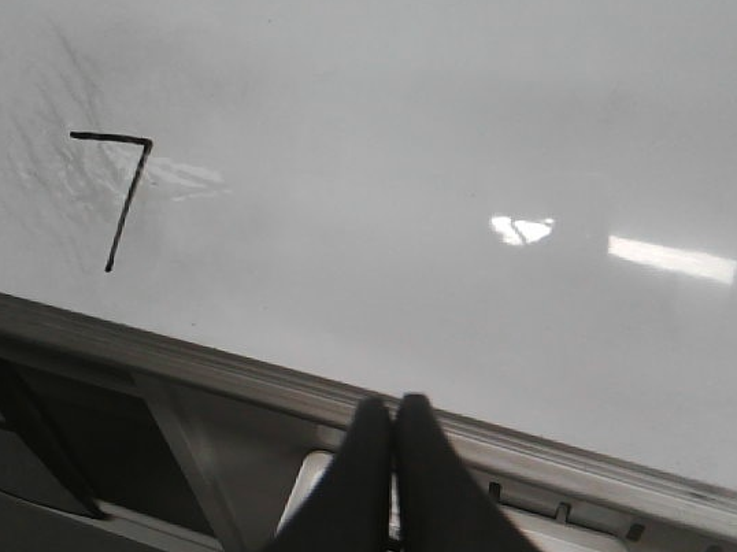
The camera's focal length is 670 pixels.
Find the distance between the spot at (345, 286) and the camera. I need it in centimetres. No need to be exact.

About 29 cm.

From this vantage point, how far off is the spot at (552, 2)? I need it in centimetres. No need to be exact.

About 25 cm.

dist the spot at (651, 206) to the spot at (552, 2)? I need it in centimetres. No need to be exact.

About 9 cm.

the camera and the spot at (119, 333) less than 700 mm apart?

Yes.

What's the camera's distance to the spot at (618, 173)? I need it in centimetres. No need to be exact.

About 25 cm.

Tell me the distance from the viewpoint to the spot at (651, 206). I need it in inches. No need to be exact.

About 10 in.

